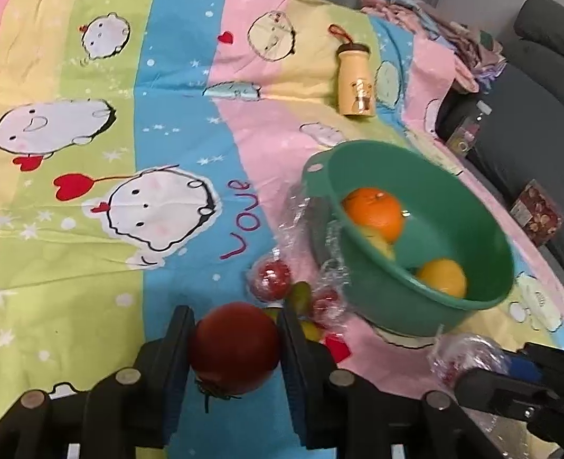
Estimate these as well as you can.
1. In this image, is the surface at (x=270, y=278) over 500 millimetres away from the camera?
No.
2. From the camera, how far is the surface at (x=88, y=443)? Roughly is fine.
46 millimetres.
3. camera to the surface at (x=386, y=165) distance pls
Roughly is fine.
339 millimetres.
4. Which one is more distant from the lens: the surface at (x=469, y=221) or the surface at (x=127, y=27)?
The surface at (x=127, y=27).
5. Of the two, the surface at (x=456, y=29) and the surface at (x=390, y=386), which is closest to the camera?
The surface at (x=390, y=386).
